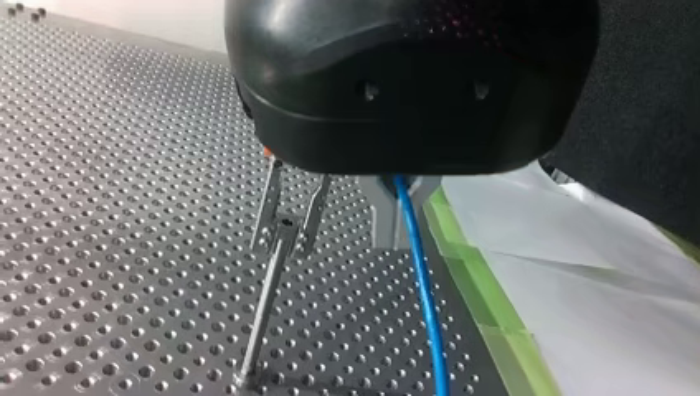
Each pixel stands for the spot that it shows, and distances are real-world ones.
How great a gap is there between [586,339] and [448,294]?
13.5 centimetres

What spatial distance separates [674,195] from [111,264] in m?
0.755

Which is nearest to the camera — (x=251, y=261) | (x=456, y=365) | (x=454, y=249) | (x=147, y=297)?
(x=147, y=297)

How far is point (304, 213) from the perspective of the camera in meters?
0.499

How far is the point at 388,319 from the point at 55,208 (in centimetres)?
28.0

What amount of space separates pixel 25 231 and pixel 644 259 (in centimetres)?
68.0

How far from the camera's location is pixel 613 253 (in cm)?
64.0

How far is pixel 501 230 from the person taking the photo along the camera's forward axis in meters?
0.598

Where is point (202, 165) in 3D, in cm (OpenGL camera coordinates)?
(-15.7, 4.9, -51.5)

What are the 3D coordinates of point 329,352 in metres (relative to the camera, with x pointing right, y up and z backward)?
(-0.019, -0.099, -0.358)

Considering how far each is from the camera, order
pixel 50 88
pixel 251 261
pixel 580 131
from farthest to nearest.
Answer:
pixel 580 131
pixel 50 88
pixel 251 261

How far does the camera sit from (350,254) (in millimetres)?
462

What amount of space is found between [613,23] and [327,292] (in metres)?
0.668

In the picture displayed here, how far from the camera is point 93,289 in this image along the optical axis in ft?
1.129

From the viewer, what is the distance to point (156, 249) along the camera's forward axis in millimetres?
394

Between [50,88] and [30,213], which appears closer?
[30,213]

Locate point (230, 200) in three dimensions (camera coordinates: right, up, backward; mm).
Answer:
(-120, 13, -480)

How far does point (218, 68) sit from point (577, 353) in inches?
24.34

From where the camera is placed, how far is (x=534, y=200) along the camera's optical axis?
29.02 inches

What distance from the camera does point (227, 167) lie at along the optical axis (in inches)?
20.79

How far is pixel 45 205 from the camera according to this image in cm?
39.9

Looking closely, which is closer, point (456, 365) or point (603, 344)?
point (456, 365)

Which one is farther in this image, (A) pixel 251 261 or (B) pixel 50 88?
(B) pixel 50 88
